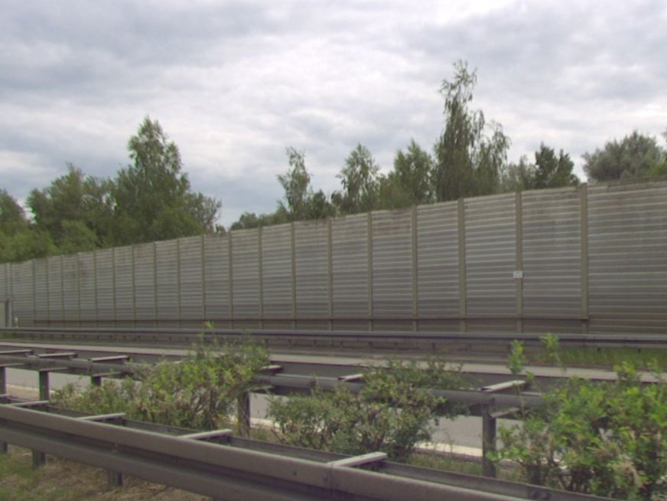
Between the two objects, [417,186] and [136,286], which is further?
[417,186]

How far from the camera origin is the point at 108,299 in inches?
1536

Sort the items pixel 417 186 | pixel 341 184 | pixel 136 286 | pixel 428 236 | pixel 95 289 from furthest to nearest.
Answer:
pixel 341 184, pixel 417 186, pixel 95 289, pixel 136 286, pixel 428 236

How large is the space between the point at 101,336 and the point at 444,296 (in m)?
19.8

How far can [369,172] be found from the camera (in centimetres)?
5986

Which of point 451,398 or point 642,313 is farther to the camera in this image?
point 642,313

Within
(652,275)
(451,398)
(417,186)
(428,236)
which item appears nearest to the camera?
(451,398)

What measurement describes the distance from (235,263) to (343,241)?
6.29 metres

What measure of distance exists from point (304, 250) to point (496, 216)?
8.57m

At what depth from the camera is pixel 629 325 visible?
18.7 m

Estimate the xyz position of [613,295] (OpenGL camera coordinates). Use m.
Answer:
(7.22, -1.10, -19.02)

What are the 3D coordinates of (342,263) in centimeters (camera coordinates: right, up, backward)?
(35, -44, -2649)

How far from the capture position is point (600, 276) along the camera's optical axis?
63.4 feet

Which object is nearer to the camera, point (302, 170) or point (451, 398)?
point (451, 398)

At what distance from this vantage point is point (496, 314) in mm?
21590

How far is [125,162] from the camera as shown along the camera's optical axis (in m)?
52.0

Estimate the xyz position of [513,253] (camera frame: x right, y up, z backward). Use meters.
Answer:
(5.10, -0.08, -21.22)

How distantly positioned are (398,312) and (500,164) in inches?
733

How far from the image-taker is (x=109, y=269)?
128ft

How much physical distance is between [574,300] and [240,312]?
587 inches

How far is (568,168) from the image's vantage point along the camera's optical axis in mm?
53489

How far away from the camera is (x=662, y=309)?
1816cm

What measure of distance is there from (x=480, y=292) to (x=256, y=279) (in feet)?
35.5
